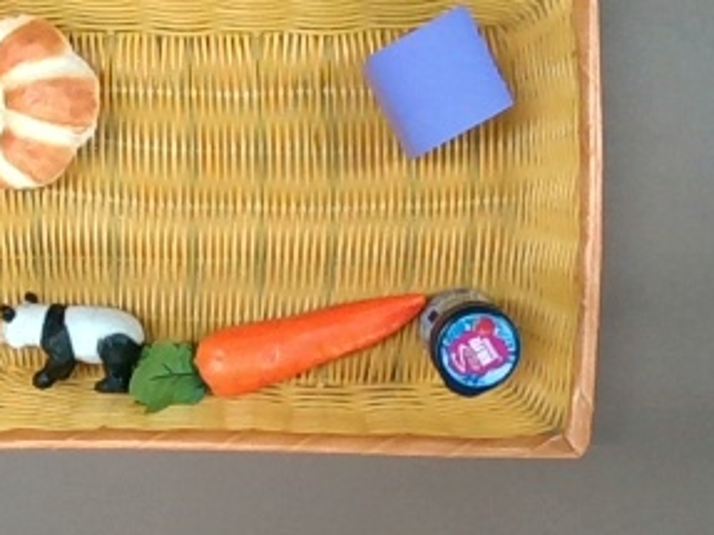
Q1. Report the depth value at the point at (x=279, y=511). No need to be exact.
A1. 621 mm

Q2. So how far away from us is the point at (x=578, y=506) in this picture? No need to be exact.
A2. 630 mm

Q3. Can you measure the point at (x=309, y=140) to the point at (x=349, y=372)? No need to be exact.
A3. 145 mm

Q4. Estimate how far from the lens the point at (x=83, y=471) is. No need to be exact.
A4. 614 mm

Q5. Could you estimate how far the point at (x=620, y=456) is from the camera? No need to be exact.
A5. 629 mm

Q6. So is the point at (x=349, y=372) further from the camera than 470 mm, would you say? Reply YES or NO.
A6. YES

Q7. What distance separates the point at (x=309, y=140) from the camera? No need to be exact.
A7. 602 mm

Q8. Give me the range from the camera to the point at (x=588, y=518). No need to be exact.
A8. 631 mm

